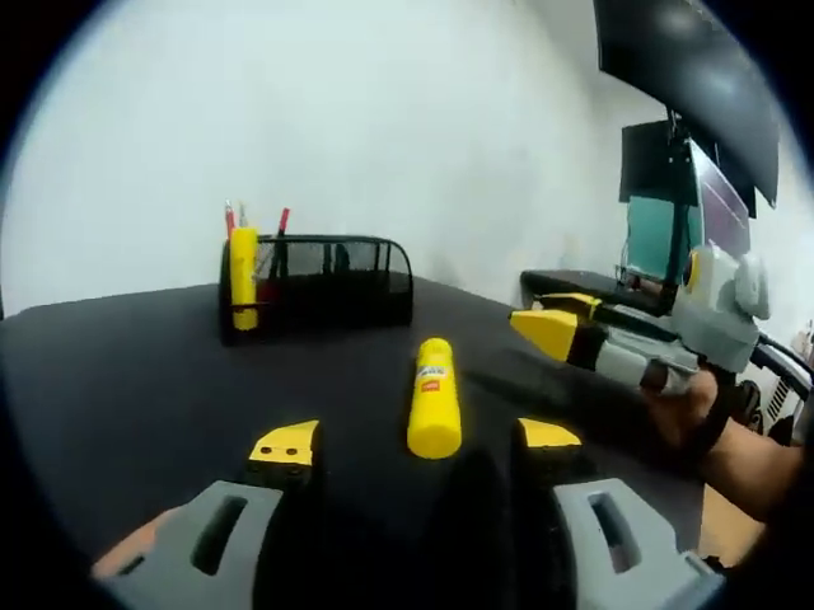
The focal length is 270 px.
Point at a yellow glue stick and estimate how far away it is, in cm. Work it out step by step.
Location: (434, 397)
Endpoints: (412, 398), (458, 398)
Size in pixels = 458 - 412 = 46 px
Actual size ≈ 2.7 cm
Distance from the camera = focal length · actual size / size in pixels = 270 · 2.7 / 46 = 15.8 cm
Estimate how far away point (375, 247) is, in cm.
36.0
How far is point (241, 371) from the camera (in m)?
0.185
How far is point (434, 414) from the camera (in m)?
0.134
